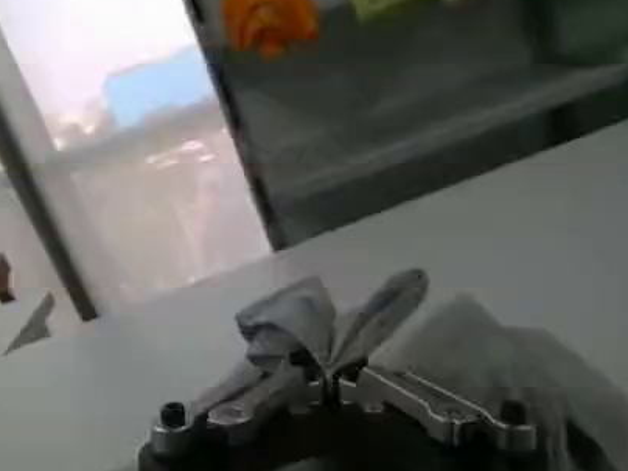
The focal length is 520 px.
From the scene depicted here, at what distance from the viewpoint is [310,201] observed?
1.525 m

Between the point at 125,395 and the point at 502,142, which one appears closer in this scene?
the point at 125,395

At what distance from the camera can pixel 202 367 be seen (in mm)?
419

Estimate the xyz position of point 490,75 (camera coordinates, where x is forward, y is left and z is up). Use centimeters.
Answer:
(155.5, -52.9, 48.2)

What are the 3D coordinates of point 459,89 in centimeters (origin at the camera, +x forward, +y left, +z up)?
(150.4, -42.1, 42.6)

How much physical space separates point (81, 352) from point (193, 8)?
3.699 feet

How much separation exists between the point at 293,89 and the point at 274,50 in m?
0.399

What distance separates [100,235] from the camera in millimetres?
1717

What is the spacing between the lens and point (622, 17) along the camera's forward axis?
1.486 metres

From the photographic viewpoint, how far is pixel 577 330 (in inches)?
12.76

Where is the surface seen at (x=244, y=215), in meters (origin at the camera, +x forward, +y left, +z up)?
(1.747, 0.238, 0.069)

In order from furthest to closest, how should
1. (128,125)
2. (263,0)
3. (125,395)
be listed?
(128,125) > (263,0) > (125,395)

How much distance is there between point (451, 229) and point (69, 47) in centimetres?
146.5

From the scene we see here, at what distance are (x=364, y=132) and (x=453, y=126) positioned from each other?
0.282m

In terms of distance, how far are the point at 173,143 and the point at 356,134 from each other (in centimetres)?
62.9

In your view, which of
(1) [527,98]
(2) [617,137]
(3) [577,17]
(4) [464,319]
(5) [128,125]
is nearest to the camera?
(4) [464,319]

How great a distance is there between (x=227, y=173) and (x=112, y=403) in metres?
1.339

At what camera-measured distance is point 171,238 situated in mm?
1747

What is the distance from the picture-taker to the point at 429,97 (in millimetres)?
1532

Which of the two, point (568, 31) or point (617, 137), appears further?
point (568, 31)

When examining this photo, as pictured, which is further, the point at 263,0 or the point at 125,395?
the point at 263,0

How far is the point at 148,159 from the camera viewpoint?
165.9cm

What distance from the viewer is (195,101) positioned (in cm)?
162.1
